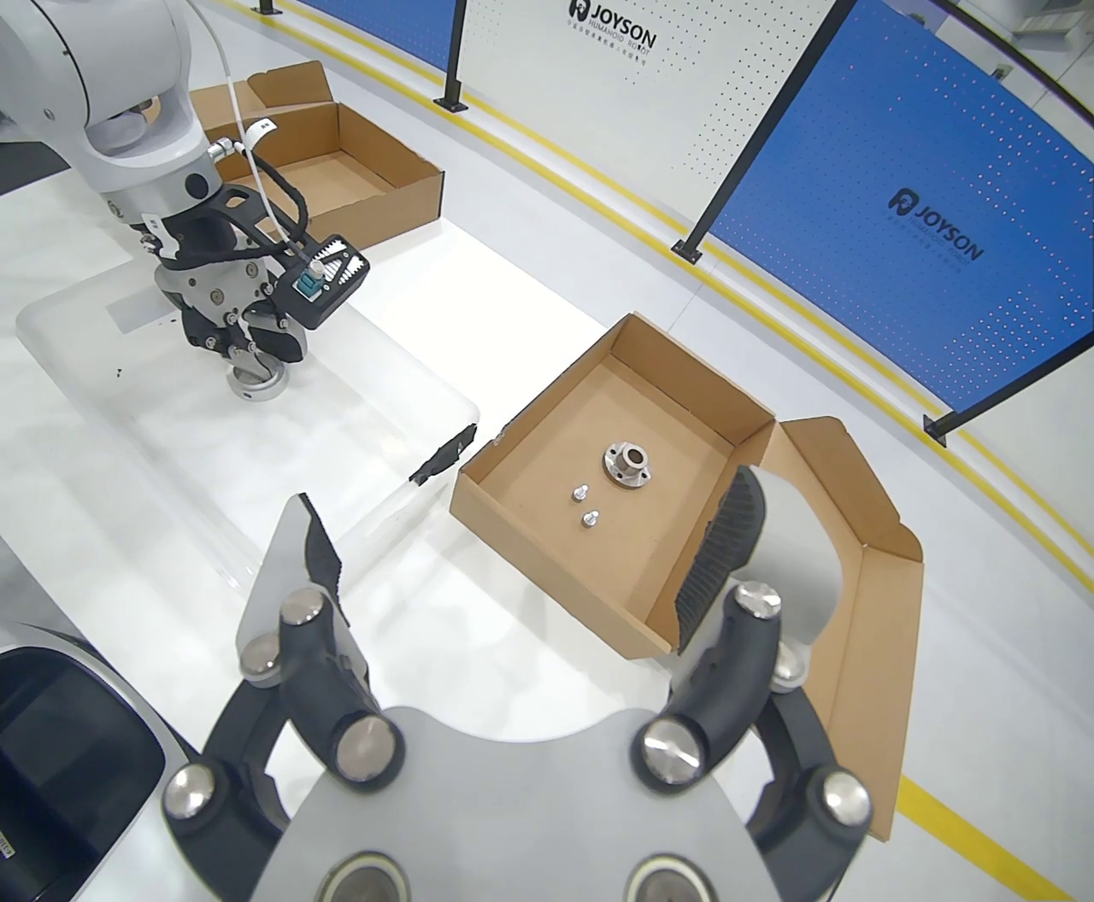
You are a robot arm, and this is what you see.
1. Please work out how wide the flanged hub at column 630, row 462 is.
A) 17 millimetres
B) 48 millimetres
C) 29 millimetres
B
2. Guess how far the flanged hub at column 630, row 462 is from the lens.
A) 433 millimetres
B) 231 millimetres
A
